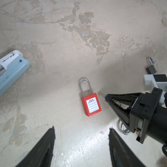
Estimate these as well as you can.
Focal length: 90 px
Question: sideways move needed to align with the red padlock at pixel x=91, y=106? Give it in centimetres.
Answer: Probably 2.7 cm right.

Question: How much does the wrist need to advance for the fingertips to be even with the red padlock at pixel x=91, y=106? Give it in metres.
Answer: Around 0.119 m to go.

